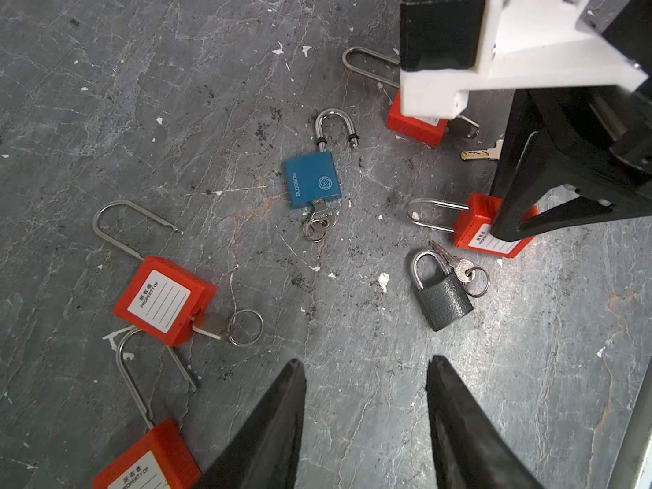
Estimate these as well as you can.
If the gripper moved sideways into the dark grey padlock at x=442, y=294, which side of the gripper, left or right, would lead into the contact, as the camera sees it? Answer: Right.
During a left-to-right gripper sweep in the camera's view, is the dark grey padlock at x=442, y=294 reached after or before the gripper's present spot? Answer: After.
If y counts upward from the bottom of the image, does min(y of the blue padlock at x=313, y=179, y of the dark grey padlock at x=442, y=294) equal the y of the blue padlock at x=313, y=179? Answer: No.
